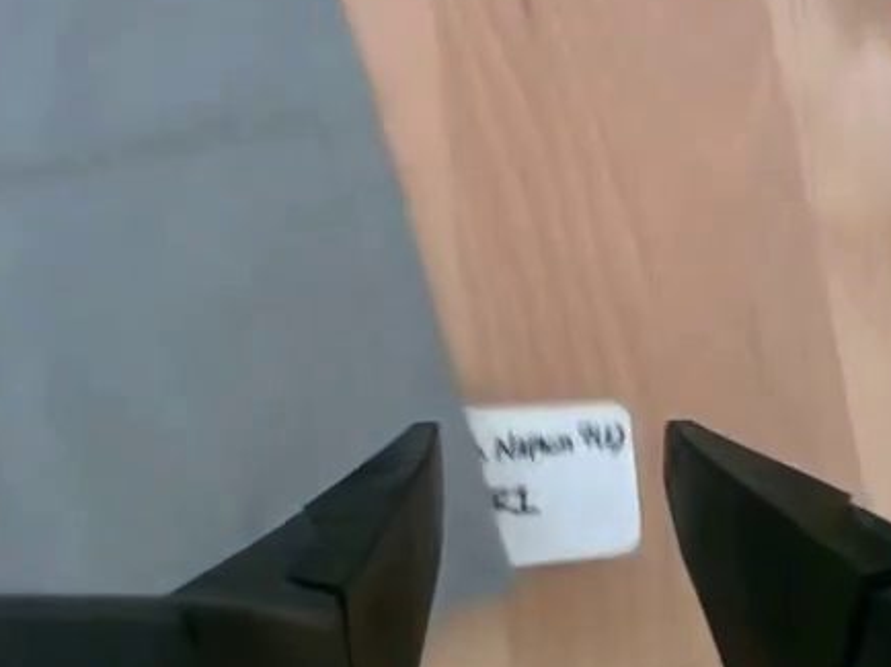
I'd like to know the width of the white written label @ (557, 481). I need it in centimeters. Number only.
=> 3.5
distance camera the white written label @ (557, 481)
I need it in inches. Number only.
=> 6.1
